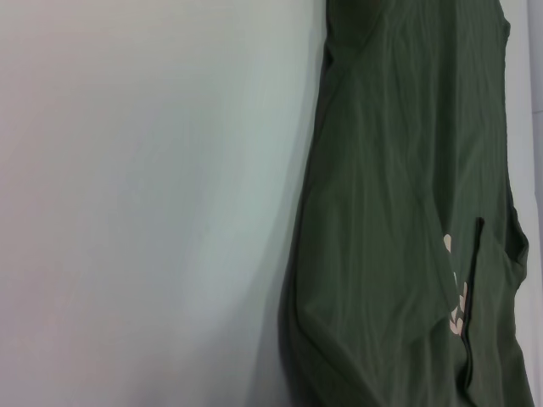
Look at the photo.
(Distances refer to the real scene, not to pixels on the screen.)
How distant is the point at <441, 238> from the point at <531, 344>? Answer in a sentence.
The Euclidean distance from the point at <531, 344> to the point at <441, 238> measures 44.4 centimetres.
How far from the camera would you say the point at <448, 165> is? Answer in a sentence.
The estimated depth of the point at <448, 165> from the camera is 39.2 centimetres.
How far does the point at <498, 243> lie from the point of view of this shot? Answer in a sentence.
From the viewpoint of this photo, the point at <498, 243> is 52.6 centimetres away.
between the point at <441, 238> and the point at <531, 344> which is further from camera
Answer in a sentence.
When the point at <441, 238> and the point at <531, 344> are compared by camera distance, the farther is the point at <531, 344>.
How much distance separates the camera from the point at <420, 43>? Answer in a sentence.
The point at <420, 43> has a depth from the camera of 37.6 centimetres.
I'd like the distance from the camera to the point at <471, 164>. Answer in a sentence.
From the lens, the point at <471, 164> is about 48.5 centimetres away.
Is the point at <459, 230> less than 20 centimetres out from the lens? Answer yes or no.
no
